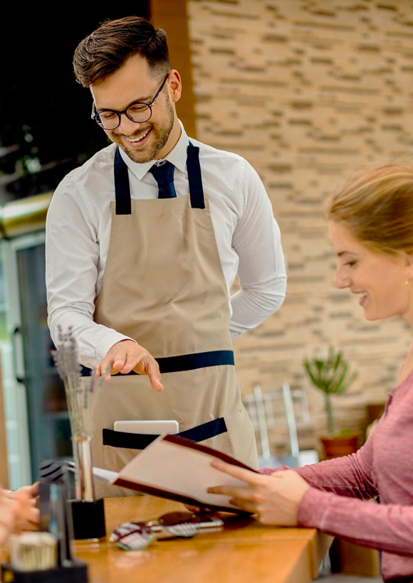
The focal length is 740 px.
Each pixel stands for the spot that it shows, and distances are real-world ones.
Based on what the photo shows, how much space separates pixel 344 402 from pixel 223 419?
3.87 metres

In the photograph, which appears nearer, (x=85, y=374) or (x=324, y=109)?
(x=85, y=374)

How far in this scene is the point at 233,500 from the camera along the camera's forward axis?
1353 millimetres

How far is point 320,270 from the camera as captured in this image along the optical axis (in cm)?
566

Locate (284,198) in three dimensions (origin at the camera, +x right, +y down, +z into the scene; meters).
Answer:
(0.59, -0.70, 5.60)

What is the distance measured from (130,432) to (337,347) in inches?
159

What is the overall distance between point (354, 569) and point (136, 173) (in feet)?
11.8

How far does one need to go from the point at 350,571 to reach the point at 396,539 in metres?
3.85

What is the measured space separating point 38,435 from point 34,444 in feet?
0.30

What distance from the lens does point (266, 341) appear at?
542 centimetres

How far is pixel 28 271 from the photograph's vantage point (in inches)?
243

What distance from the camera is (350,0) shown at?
595 cm

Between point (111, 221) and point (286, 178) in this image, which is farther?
point (286, 178)

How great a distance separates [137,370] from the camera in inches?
65.6

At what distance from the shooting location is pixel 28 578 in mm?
946

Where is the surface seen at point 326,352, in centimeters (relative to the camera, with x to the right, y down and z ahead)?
(91, 47, 562)

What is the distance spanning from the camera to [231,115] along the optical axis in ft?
17.9

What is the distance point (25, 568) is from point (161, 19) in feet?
15.7

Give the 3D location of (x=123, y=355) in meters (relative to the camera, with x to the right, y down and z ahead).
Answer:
(-0.18, 0.14, 1.56)

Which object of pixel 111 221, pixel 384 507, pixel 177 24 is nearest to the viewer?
pixel 384 507

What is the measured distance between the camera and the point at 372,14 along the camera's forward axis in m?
6.02

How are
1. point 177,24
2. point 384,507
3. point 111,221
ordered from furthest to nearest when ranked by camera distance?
point 177,24, point 111,221, point 384,507

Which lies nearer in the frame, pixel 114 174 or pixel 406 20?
pixel 114 174
